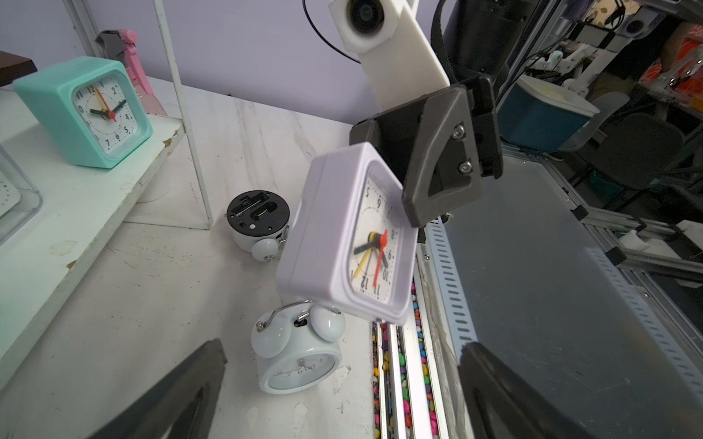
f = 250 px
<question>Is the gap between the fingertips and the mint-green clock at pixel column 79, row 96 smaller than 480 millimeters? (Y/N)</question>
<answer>Y</answer>
